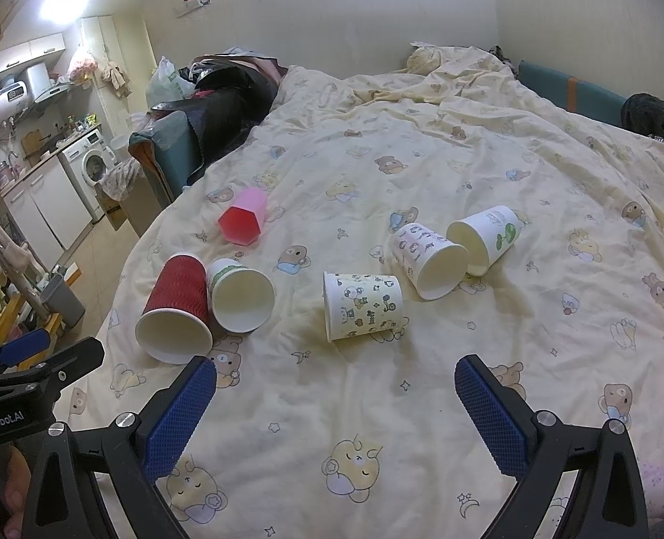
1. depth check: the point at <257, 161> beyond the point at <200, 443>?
Yep
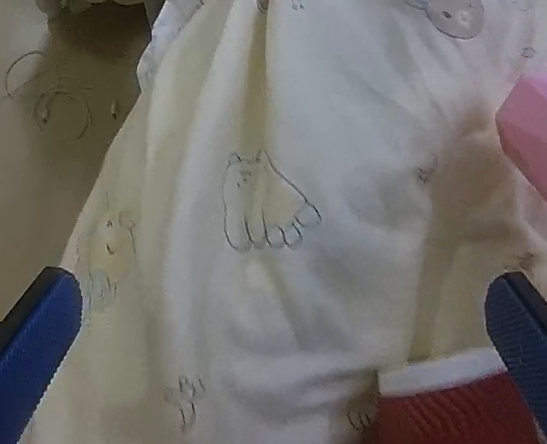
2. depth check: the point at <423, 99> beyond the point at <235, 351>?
Yep
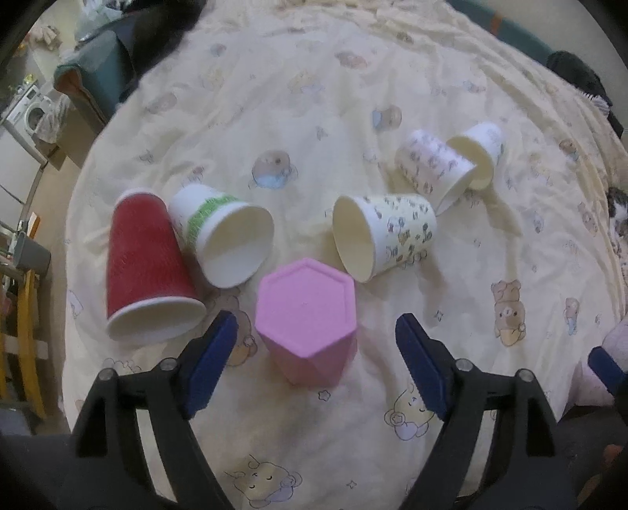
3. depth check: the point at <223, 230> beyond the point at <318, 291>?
Yep
